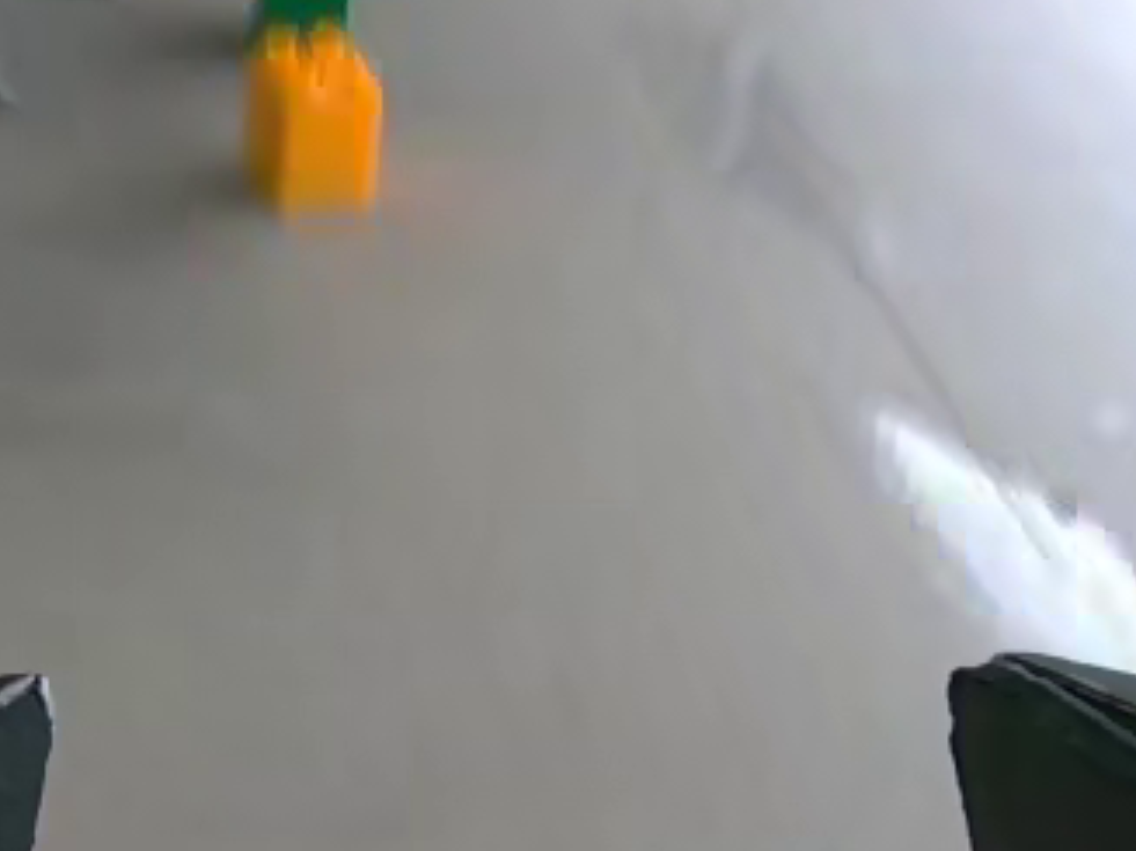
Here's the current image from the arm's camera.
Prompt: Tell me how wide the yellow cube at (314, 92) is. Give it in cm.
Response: That'd be about 4.0 centimeters.

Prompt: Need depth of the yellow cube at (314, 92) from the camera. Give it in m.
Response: Maybe 0.399 meters.

